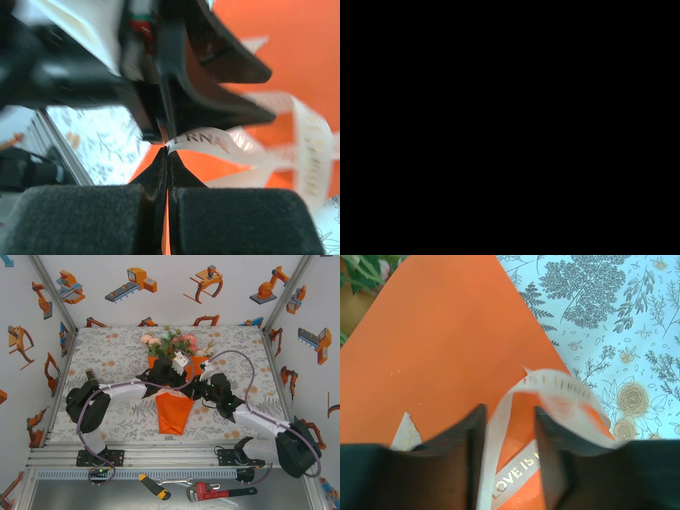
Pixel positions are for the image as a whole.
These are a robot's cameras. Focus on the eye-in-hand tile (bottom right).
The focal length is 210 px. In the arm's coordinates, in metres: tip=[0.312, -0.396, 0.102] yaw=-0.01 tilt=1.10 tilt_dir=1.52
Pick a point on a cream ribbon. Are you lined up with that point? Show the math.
Cream ribbon: pixel (552, 385)
Going straight down, the gripper lands at: (506, 414)
Error right in the picture ≈ 0.043 m
Error up in the picture ≈ 0.026 m
Picture right, in the arm's axes = (cos(yaw), sin(yaw)) = (cos(-0.01), sin(-0.01)) = (1.000, -0.010)
Picture up, in the arm's axes = (-sin(yaw), cos(yaw)) = (0.010, 1.000)
Move = error right × picture right + error up × picture up = 0.043 × (1.000, -0.010) + 0.026 × (0.010, 1.000) = (0.043, 0.026) m
Goal = tip + move = (0.312, -0.396) + (0.043, 0.026) = (0.355, -0.370) m
Distance to move = √(0.043² + 0.026²) = 0.050 m
Lined up (within 0.02 m)? 0.050 ≥ 0.02, so no
